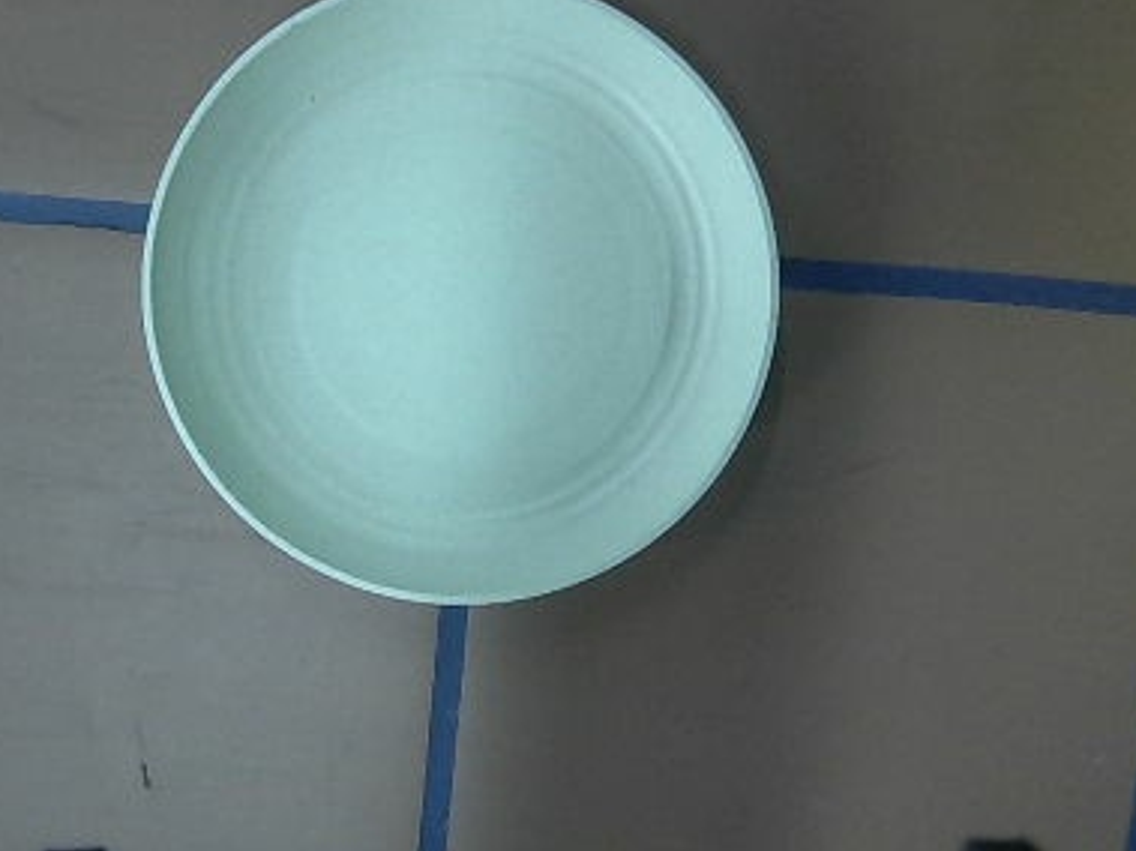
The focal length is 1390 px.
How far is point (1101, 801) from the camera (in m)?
0.474
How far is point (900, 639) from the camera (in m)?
0.470
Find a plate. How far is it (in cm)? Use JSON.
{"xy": [460, 247], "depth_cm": 45.7}
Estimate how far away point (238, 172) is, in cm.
45.0
